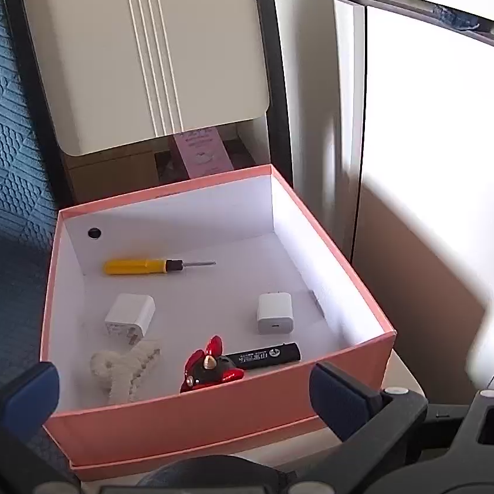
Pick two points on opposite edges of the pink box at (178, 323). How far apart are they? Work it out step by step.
Physical span ≈ 31.2 cm
Endpoints: (41, 353), (362, 283)
Span in the image = sqrt((362 - 41)^2 + (353 - 283)^2) = 329 px
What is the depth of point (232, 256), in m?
0.63
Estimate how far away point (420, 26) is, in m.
0.39
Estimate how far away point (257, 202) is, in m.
0.59
